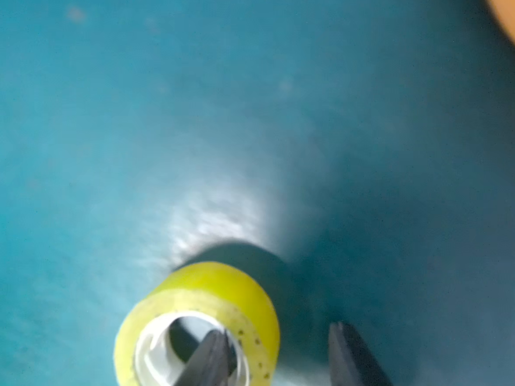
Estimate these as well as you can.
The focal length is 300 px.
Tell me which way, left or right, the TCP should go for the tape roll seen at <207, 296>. left
